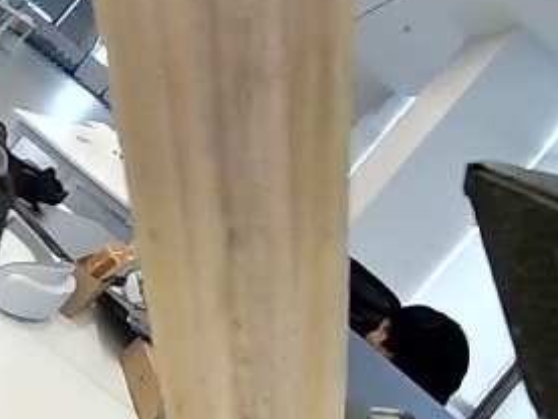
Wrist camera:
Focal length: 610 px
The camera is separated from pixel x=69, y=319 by 0.857 m.
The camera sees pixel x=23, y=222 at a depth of 0.960 m.
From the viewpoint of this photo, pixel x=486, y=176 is 0.100 m away.
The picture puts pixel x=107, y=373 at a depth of 0.807 m.
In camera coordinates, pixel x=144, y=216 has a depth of 0.076 m.
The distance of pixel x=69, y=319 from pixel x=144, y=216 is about 0.846 m.
